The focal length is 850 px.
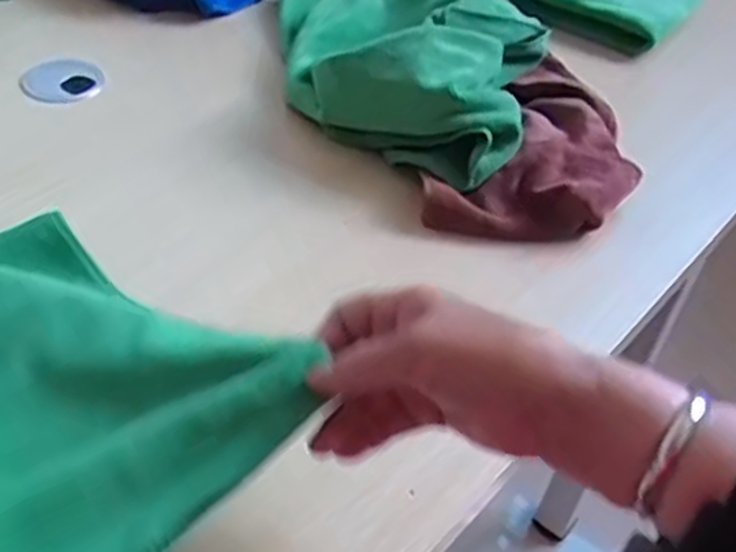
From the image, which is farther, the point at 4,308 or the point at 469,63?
the point at 469,63

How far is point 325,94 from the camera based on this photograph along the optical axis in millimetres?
686

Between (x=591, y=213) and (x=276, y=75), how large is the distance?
0.32 m

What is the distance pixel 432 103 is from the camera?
0.63m

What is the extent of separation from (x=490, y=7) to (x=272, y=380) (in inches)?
20.41

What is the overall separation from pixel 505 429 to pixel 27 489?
0.21 metres

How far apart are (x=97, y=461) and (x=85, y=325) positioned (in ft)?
0.31

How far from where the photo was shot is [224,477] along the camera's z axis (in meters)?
0.37

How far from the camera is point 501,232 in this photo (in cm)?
62.0

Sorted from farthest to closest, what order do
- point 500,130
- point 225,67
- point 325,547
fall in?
point 225,67 > point 500,130 > point 325,547

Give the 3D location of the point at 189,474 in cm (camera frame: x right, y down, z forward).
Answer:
(-7.8, 8.6, 36.7)

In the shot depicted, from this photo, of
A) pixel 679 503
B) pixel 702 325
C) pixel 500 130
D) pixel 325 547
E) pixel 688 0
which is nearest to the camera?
pixel 679 503

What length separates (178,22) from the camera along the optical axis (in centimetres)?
83.4

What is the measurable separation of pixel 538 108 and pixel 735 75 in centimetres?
60.5

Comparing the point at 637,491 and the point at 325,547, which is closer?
the point at 637,491

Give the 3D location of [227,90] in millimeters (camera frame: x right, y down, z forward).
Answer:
(-124, -162, 751)

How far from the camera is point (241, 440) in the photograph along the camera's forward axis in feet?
1.23

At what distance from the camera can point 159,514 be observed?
357 mm

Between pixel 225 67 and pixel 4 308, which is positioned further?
pixel 225 67

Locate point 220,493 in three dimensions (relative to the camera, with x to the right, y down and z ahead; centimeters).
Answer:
(-6.4, 9.4, 36.4)

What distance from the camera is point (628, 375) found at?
0.34 metres

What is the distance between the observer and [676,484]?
1.083ft

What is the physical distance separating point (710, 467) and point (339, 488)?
194mm
